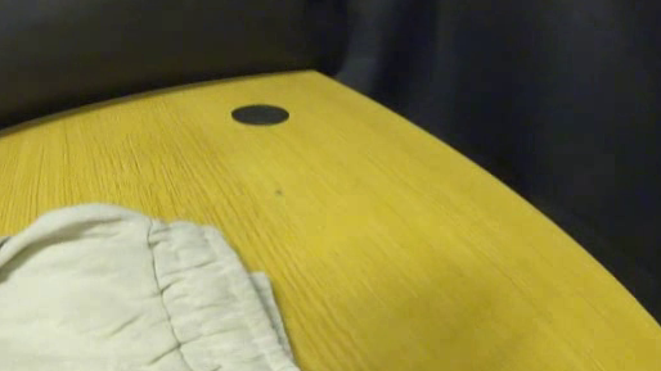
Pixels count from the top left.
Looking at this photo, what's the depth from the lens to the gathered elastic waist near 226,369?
13.7cm.

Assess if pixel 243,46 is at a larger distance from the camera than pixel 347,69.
Nope.

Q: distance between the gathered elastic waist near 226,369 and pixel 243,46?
45.5cm.

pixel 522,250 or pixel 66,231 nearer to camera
Pixel 66,231.

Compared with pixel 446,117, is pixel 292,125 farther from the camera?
Nope.

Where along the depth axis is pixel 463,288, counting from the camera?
22.0cm.

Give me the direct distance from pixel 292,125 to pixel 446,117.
40.2cm.

